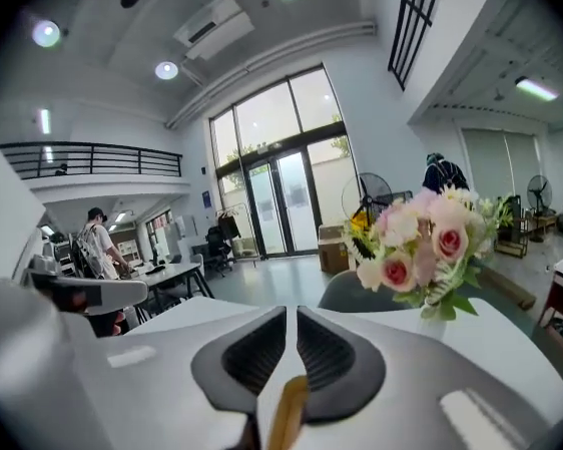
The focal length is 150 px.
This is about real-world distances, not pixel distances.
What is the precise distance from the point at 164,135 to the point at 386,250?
20.032 feet

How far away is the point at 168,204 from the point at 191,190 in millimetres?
1590

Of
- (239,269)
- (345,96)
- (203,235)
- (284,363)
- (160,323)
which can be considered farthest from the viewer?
(203,235)

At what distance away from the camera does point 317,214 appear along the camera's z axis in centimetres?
333.0

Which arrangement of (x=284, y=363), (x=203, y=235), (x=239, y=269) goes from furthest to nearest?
(x=203, y=235), (x=239, y=269), (x=284, y=363)

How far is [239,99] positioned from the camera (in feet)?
11.909

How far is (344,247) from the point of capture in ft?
7.659

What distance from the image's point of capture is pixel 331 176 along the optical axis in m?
3.125

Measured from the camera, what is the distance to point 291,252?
3.702m

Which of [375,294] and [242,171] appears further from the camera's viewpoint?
[242,171]

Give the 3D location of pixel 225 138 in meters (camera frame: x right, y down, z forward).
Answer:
(-1.648, -2.536, 4.031)

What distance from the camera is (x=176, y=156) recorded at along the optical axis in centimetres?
425.2

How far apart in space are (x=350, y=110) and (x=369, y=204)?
211.0 cm

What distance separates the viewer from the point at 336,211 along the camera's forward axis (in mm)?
3173

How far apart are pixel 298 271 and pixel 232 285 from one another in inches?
51.10

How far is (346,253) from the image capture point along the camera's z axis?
2.331 m

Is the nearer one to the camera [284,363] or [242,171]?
[284,363]

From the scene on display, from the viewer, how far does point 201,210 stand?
427.8 cm

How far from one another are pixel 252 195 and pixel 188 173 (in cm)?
238.8

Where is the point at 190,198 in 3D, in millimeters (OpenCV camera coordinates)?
(-2870, -838, 4415)

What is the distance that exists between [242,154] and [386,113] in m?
3.483

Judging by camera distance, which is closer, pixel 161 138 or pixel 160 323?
pixel 160 323

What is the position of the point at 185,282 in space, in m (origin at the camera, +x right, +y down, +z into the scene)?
(-1.392, 0.810, 1.918)
